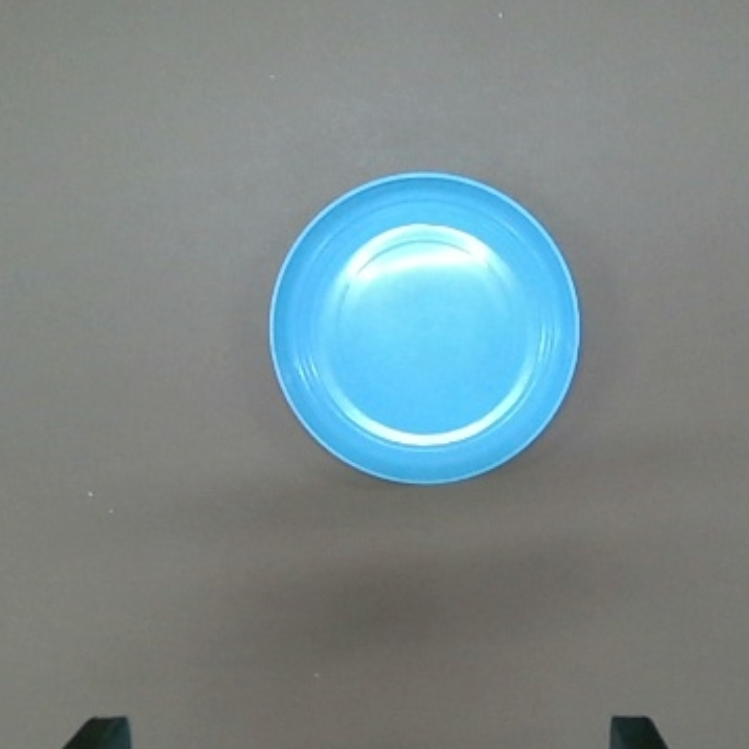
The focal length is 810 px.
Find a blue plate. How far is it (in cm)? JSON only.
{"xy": [425, 316], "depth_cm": 53.3}
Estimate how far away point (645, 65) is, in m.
0.517
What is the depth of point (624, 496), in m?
0.561
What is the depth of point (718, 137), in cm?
52.4
